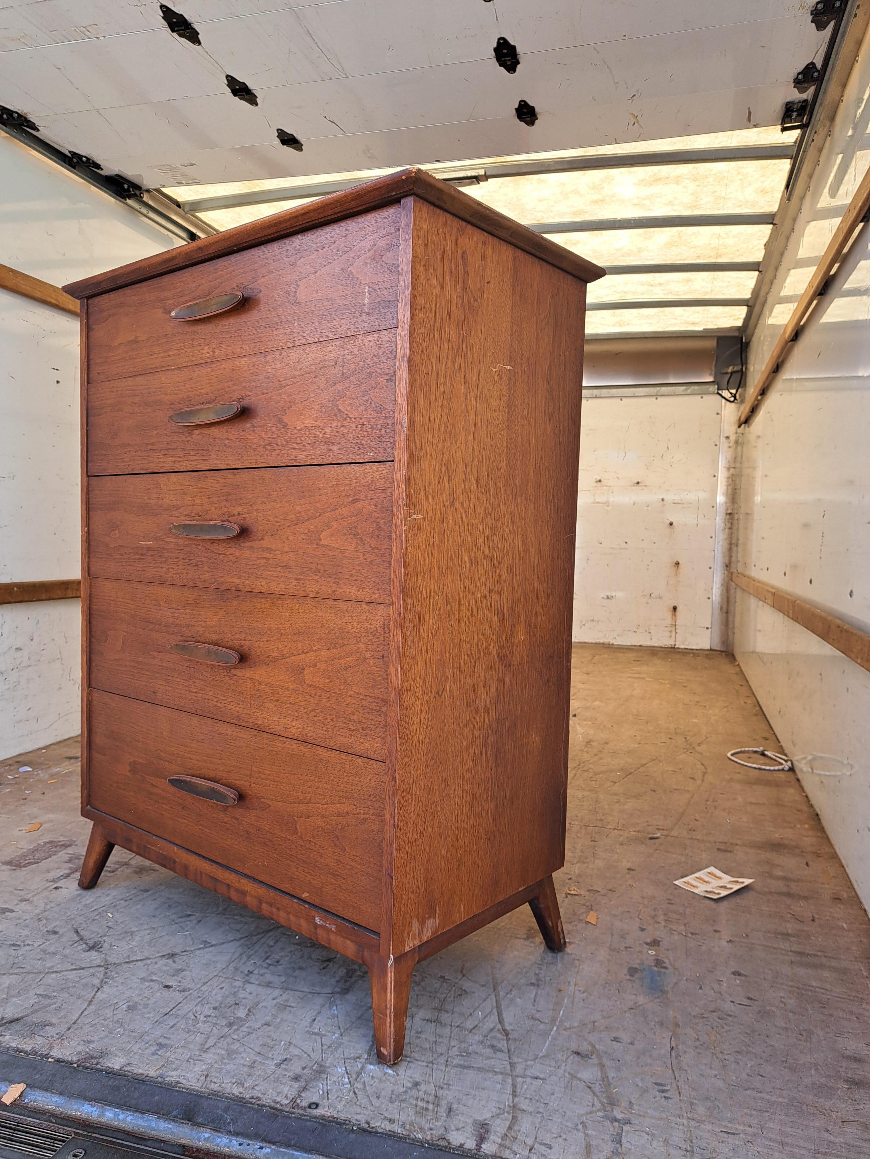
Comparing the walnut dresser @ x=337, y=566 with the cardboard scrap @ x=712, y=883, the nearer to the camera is the walnut dresser.
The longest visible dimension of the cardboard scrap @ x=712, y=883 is 0.14 meters.
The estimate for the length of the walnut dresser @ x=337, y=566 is 1.12 meters.
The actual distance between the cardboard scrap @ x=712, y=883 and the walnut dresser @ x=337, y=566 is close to 0.98 meters.
